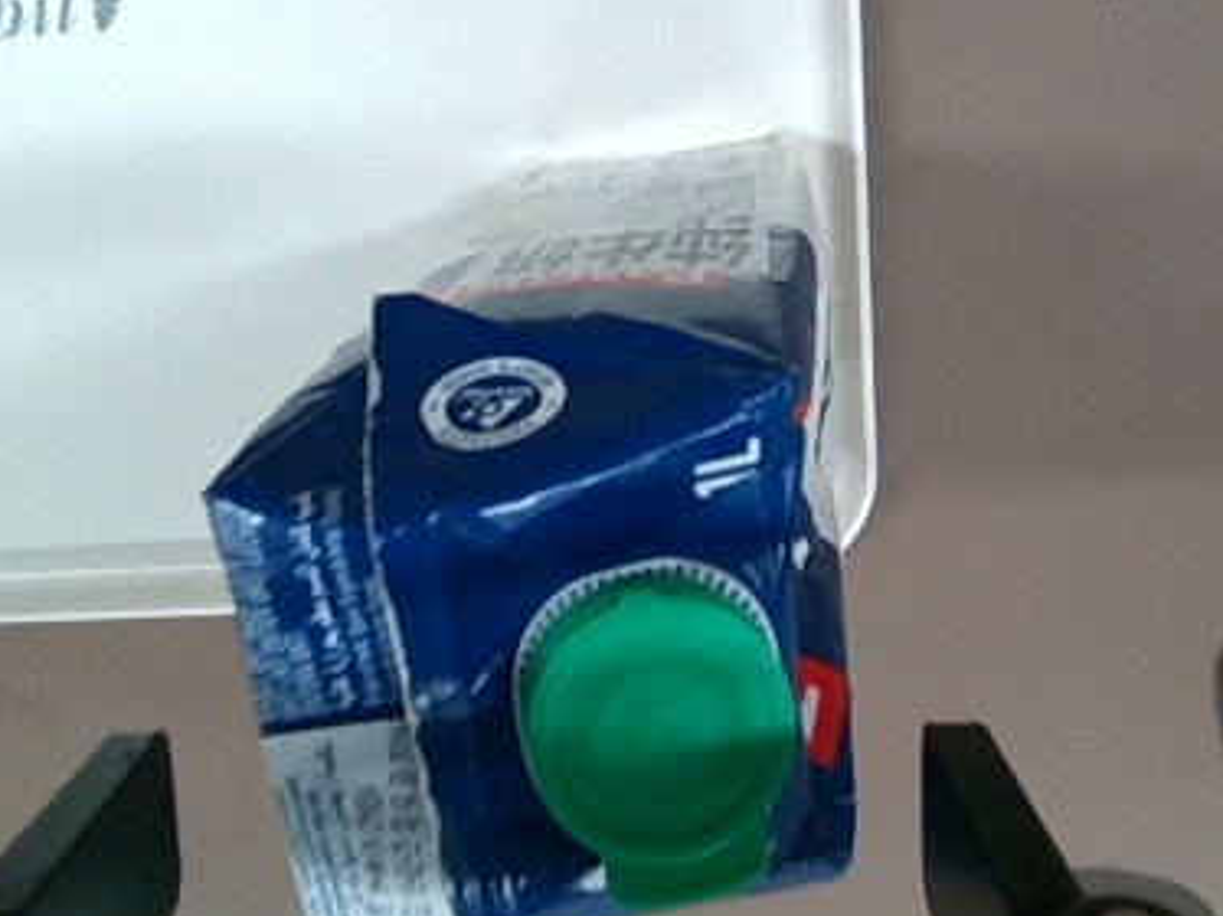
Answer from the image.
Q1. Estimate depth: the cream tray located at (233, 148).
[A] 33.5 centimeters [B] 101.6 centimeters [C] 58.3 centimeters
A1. [A] 33.5 centimeters

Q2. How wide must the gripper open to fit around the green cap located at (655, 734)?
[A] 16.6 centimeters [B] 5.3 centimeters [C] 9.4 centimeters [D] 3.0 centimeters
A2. [D] 3.0 centimeters

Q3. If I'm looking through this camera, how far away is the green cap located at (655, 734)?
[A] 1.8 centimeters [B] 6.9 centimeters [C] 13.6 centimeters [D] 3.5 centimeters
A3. [C] 13.6 centimeters

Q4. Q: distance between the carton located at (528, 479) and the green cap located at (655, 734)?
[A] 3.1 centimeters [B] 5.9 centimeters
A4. [A] 3.1 centimeters

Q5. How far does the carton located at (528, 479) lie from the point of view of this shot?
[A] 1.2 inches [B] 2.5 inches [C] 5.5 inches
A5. [C] 5.5 inches

